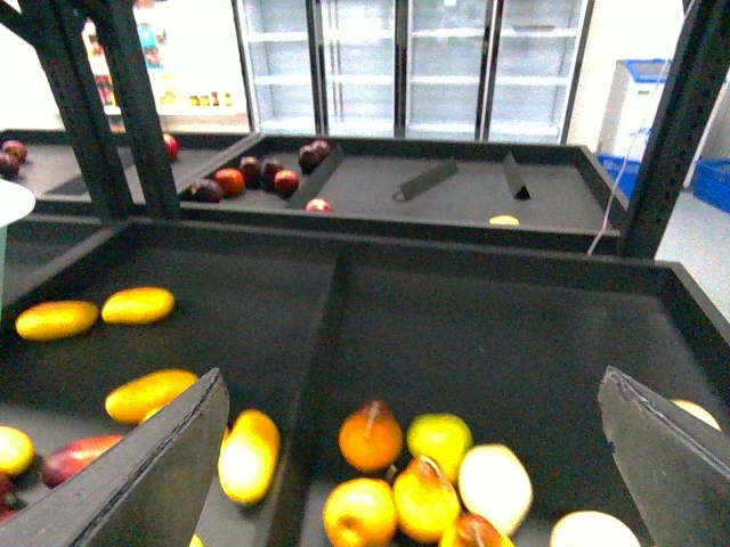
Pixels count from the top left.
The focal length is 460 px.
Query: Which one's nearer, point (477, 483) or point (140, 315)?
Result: point (477, 483)
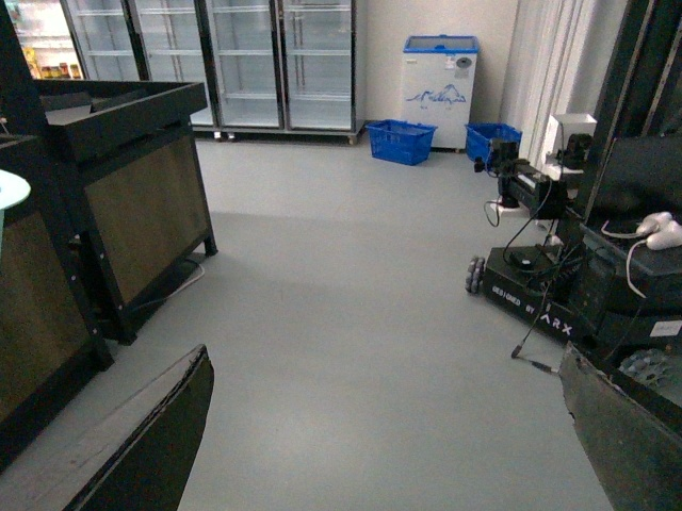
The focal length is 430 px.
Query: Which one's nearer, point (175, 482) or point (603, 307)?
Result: point (175, 482)
